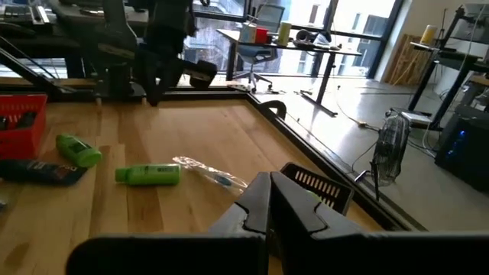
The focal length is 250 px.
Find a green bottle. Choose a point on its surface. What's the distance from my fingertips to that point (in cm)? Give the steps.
Where the fingertips would meet: pixel (273, 179), depth ~ 10.9 cm
Green bottle: pixel (75, 150), depth ~ 40.4 cm
Forward = object depth - fingertip depth = 40.4 - 10.9 = 29.5 cm
Right of the fingertips ~ -29.9 cm
Down from the fingertips ~ 0.3 cm
Total distance = sqrt(forward**2 + right**2 + down**2) = sqrt(29.5**2 + (-29.9)**2 + 0.3**2) = 42.0 cm
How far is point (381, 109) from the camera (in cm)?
366.8
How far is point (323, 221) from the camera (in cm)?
6.3
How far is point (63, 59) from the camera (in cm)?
88.7
